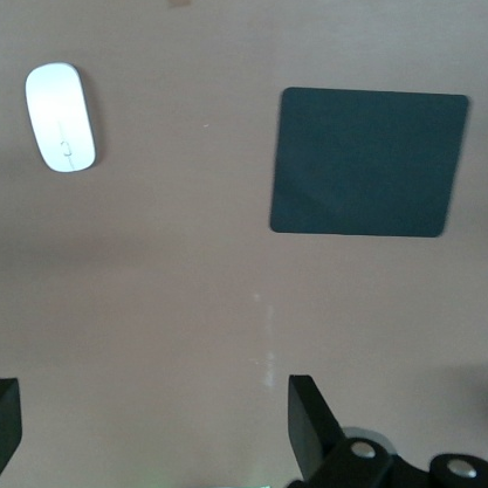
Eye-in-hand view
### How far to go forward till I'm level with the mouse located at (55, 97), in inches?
~12.7 in

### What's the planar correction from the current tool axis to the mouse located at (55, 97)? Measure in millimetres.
126 mm left / 155 mm up

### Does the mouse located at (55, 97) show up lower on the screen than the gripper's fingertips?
no

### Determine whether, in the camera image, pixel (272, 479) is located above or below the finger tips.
below

